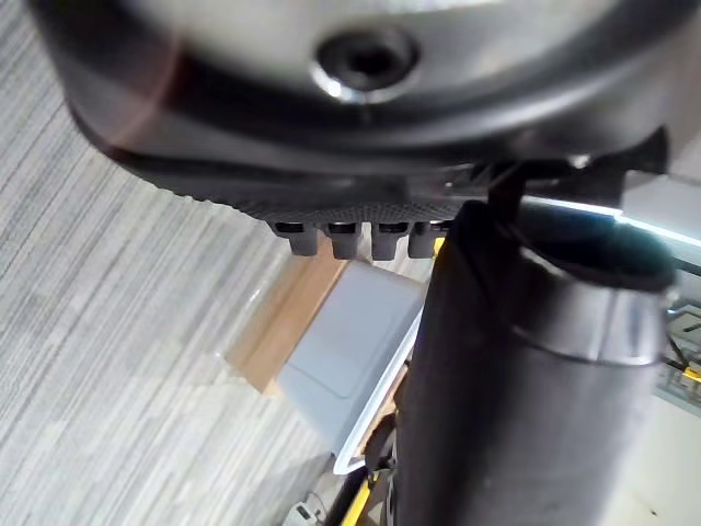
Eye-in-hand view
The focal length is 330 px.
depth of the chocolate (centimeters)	can't see any chocolate
